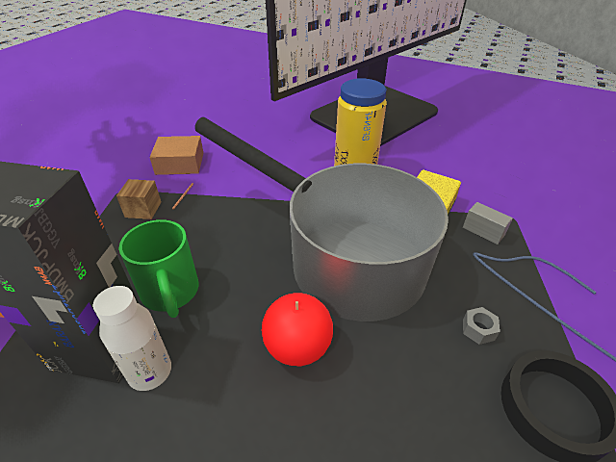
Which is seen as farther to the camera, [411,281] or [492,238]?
[492,238]

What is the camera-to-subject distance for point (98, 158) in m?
0.679

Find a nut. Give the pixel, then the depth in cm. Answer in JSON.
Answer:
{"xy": [483, 320], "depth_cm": 43.7}

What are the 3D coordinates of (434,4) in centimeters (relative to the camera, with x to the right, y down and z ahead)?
(23.4, -41.9, 74.6)

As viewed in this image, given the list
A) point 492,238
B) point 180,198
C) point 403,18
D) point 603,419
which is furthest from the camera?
point 403,18

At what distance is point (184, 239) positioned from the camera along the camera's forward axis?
0.425 m

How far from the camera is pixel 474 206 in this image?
1.769ft

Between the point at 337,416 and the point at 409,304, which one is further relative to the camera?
the point at 409,304

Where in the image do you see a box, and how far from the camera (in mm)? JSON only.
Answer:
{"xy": [177, 155], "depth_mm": 624}

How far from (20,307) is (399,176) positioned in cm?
40.2

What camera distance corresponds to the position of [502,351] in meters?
0.416

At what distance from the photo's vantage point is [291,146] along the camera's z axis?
71.0cm

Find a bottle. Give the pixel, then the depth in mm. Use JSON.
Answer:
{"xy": [132, 338], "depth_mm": 332}

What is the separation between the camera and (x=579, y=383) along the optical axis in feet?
1.259

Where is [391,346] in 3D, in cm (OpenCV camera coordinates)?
(8.7, 12.0, 42.0)

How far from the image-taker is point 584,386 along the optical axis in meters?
0.380

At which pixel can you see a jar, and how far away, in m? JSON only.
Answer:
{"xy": [360, 121], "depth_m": 0.557}

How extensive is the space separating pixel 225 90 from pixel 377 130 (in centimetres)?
44.2

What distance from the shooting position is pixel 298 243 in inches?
16.58

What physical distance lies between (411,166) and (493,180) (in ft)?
0.422

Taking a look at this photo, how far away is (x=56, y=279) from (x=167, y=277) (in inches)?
5.33
